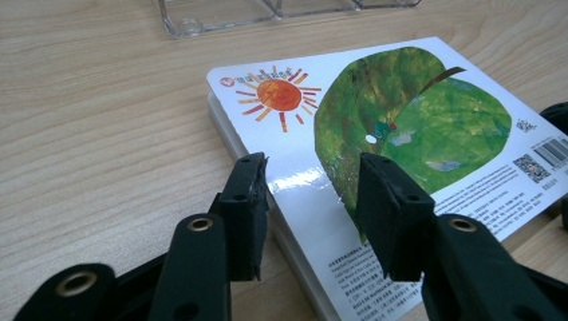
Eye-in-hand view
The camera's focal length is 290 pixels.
Q1. Tell me if pixel (481, 36) is nearer to the camera than 20 cm. Yes or no?
A1. No.

Q2. Tell me if pixel (99, 158) is nearer to the camera than 7 cm. Yes or no?
A2. No.

Q3. Tell me if pixel (539, 206) is nearer to the camera than 30 cm. Yes or no?
A3. Yes.

Q4. Tell me if pixel (347, 16) is nearer to the camera than 20 cm. Yes or no?
A4. No.

Q5. Tell me if pixel (465, 40) is nearer to the camera than 49 cm. Yes or no?
A5. Yes.

Q6. Tell me if pixel (205, 217) is nearer to the camera than 16 cm. Yes or no?
A6. Yes.

